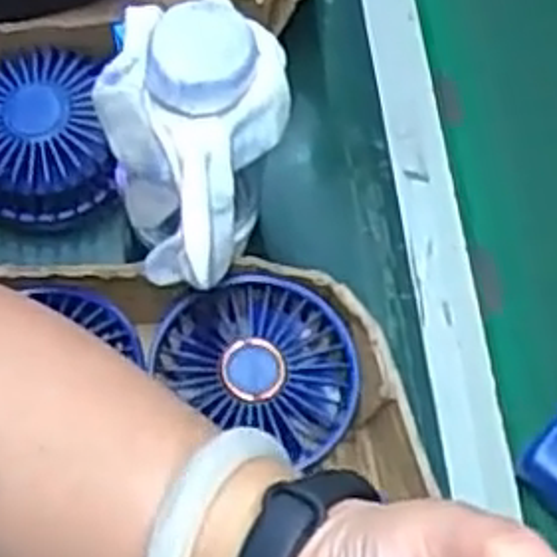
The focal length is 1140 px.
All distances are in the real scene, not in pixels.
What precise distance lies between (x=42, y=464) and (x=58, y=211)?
197 mm

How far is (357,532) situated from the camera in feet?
1.089

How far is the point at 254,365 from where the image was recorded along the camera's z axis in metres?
0.477

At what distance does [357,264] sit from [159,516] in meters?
0.238

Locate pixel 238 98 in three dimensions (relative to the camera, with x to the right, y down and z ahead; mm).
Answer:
(-15, -69, 435)

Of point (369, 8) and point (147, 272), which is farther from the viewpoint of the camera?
point (369, 8)

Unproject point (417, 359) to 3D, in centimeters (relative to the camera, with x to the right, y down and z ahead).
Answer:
(6.5, 3.8, 55.1)

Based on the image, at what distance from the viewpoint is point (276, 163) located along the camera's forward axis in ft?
2.005

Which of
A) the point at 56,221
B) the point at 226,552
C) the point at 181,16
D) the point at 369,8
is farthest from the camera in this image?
the point at 369,8

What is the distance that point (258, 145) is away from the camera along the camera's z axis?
1.466 feet

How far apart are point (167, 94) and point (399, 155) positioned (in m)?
0.187

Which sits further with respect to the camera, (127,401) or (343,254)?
(343,254)

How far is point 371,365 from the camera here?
1.598 feet

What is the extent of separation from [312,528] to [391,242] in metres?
0.238

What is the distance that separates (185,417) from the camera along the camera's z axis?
0.384 metres

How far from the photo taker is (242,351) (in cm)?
47.8

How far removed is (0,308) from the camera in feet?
1.312

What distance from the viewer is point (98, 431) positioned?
1.211 ft

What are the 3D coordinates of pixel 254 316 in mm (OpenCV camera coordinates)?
(-11, 16, 505)

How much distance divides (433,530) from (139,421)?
0.357ft

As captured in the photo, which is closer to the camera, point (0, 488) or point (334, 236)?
point (0, 488)

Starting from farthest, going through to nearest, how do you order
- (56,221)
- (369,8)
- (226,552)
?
(369,8)
(56,221)
(226,552)

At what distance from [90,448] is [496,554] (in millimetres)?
136
